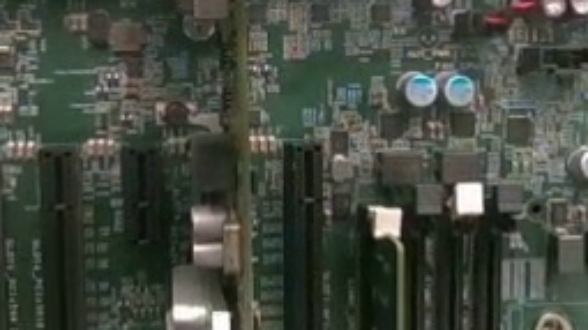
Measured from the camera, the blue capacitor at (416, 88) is 9.1 inches away.
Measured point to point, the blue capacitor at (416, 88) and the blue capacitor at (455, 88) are 0.4 inches apart.
